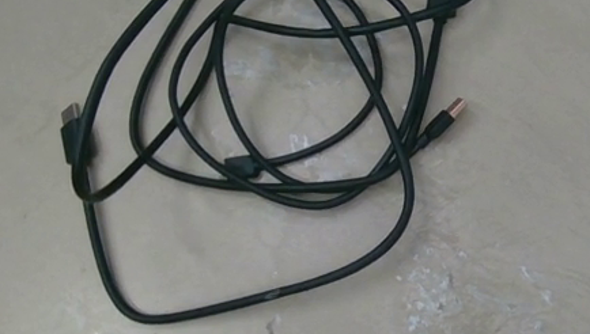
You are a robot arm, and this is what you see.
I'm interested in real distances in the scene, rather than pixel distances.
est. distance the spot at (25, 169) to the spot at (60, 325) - 114 millimetres
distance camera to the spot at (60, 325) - 406 millimetres
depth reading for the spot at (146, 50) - 442 millimetres
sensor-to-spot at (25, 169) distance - 444 millimetres
